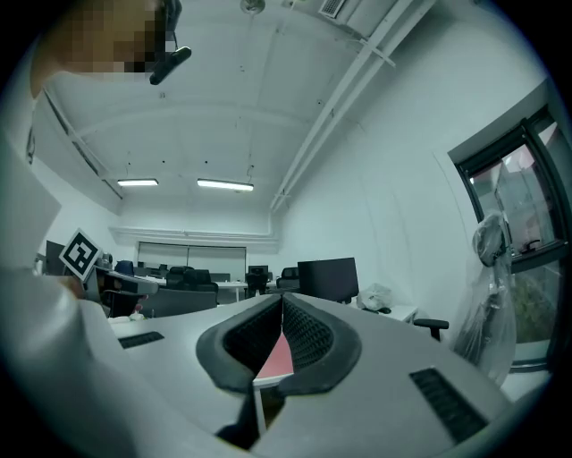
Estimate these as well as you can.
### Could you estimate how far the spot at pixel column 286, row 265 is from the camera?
approximately 351.6 cm

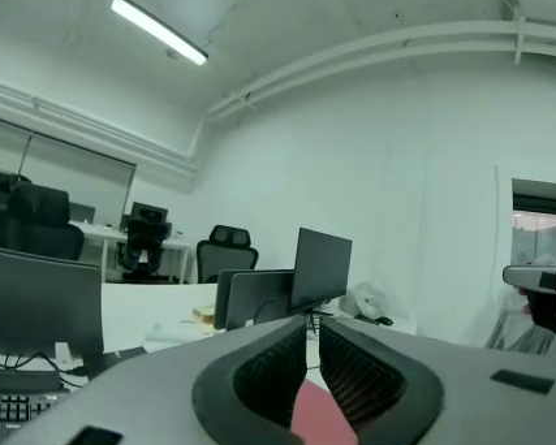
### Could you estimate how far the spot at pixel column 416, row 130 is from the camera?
approximately 123.0 cm

